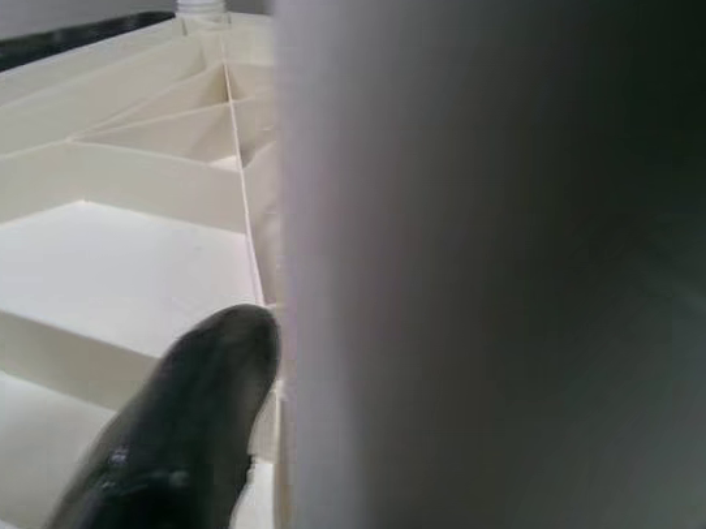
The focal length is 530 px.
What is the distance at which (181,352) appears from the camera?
75 mm

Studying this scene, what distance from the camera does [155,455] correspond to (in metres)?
0.06

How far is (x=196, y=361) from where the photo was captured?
73mm

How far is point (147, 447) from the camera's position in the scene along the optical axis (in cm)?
5.9

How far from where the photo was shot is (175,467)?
0.192 feet

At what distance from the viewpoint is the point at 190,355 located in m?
0.07

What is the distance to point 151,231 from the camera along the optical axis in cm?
24.3
